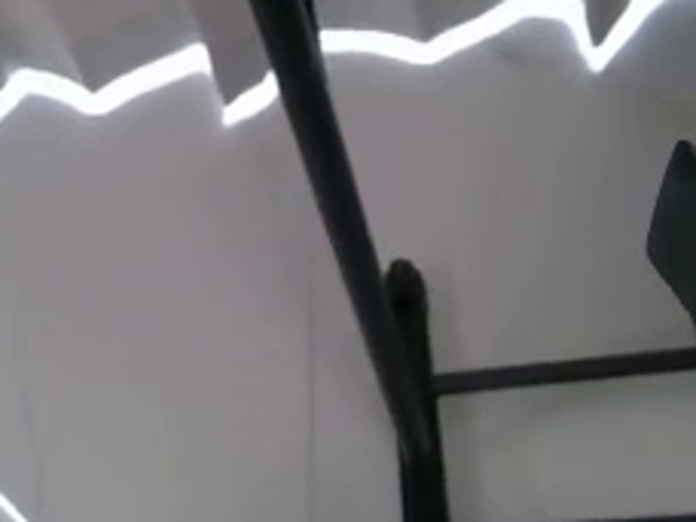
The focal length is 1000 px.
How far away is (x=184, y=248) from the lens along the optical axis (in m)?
0.998

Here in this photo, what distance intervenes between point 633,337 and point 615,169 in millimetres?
180

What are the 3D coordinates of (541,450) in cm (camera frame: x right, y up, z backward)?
(15.4, -15.4, -85.4)

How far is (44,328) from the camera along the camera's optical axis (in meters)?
0.970

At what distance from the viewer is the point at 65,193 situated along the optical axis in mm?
1057

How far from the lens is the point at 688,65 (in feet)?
3.427

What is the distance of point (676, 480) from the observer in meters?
0.828

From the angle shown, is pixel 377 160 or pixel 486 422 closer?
pixel 486 422

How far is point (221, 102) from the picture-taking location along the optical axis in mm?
1088

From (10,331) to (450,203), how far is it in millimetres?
459

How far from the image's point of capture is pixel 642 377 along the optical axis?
88.0 cm

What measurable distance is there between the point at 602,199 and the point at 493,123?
13.8 centimetres

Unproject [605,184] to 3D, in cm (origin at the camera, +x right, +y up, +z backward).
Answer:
(24.0, 7.4, -98.8)

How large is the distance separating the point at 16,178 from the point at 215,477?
440 mm

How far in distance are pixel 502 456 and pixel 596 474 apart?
2.90 inches

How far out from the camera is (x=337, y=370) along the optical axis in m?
0.908

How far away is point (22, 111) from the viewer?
1.124 meters

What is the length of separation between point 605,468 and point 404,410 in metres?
0.196

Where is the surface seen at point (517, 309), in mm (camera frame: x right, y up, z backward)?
(147, -43, -927)

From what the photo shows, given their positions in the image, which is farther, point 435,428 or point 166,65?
point 166,65
